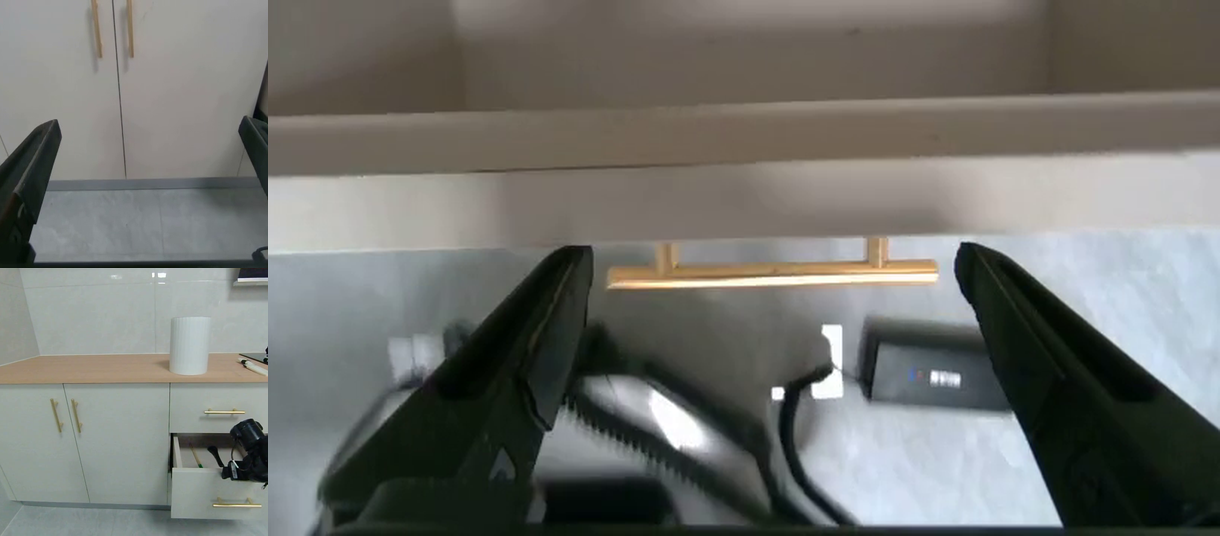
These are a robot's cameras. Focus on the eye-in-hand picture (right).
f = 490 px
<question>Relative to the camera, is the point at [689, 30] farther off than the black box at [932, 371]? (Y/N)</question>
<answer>N</answer>
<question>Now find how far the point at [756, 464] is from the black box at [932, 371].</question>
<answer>about 11.1 inches</answer>
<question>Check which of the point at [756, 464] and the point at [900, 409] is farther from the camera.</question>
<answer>the point at [900, 409]</answer>
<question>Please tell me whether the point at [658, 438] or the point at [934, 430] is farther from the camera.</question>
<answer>the point at [934, 430]</answer>
